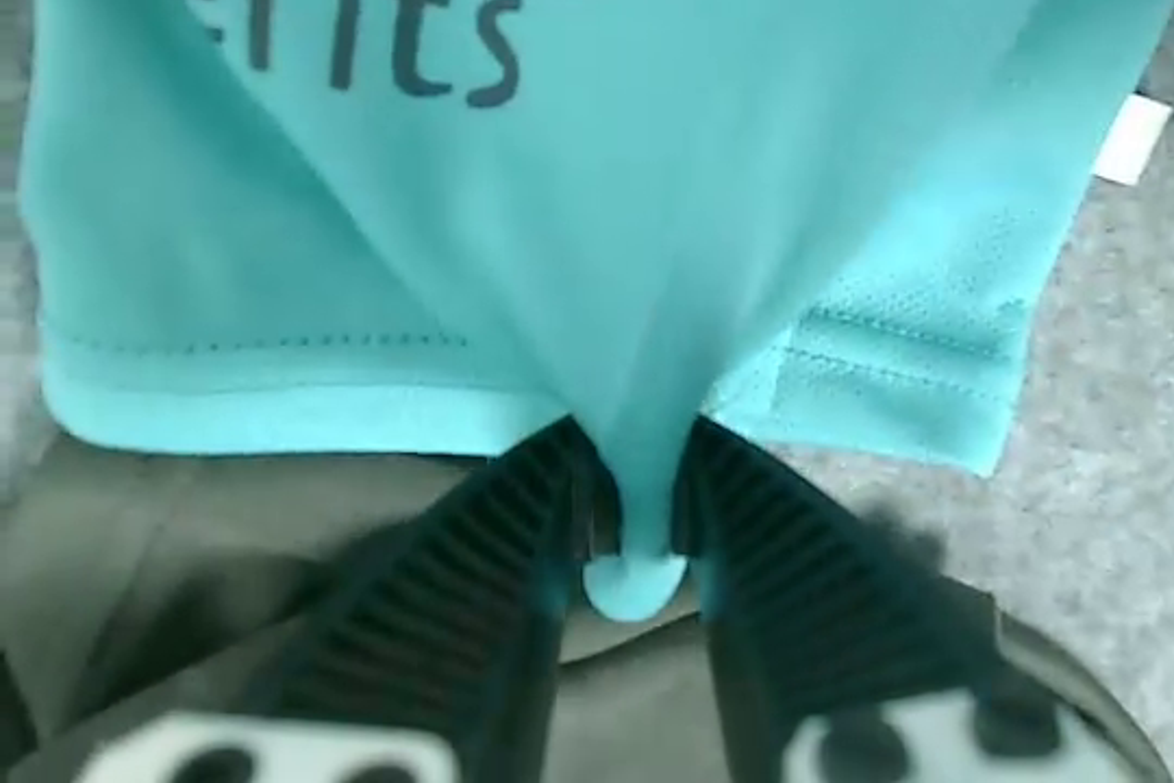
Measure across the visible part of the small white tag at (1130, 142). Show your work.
True size ≈ 1.4 cm
Opposite edges: (1111, 181), (1151, 101)
Size in pixels = √((1151 − 1111)² + (181 − 101)²) = 89 px
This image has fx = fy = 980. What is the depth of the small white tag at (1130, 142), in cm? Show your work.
Distance = focal length × true size / size in pixels = 980 × 1.4 / 89 = 15.4 cm
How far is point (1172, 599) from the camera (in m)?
0.203
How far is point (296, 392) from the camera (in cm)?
12.5
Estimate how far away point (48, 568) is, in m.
0.142
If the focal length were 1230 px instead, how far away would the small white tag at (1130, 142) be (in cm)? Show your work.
Distance = focal length × true size / size in pixels = 1230 × 1.4 / 89 = 19.3 cm
